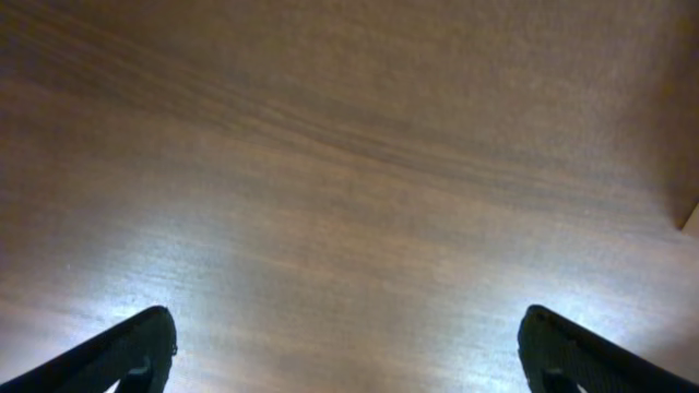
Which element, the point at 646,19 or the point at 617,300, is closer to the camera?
the point at 646,19

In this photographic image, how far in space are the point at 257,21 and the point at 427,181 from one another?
6.89 inches

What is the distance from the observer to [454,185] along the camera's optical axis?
28.1 cm

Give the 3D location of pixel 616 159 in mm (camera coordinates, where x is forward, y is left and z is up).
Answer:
(272, -206, 29)

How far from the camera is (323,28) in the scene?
0.843 feet

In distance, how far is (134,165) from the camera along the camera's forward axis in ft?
0.94

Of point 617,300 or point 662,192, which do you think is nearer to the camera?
point 662,192

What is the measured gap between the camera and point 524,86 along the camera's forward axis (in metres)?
0.26

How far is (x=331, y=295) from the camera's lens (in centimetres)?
30.7

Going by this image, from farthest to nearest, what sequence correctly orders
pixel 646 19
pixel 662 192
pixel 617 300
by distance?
pixel 617 300
pixel 662 192
pixel 646 19

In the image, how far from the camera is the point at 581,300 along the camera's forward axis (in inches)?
11.86

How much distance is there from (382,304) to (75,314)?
0.917 feet

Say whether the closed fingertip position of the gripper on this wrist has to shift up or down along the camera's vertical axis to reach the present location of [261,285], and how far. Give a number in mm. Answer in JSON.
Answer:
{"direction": "down", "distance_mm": 43}

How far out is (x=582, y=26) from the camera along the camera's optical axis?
251mm

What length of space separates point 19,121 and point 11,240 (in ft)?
0.35

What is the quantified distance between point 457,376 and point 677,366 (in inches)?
7.66

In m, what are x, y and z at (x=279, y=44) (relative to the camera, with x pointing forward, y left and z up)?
(0.260, 0.053, 0.113)

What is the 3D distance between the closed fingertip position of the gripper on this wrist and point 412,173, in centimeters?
19.8

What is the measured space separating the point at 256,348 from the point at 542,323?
0.962 ft

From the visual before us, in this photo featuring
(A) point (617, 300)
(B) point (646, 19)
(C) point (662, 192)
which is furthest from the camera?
(A) point (617, 300)

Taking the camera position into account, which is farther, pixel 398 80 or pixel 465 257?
pixel 465 257

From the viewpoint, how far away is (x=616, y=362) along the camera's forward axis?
0.06 metres

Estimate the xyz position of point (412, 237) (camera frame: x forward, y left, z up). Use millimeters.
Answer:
(292, -50, -33)

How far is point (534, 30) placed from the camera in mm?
252

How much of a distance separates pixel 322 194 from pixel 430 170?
8.8 cm

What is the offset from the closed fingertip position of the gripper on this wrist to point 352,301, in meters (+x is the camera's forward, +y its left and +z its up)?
(0.213, -0.002, -0.057)

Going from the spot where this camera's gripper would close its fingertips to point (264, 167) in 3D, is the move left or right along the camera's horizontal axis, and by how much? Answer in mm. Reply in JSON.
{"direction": "left", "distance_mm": 68}
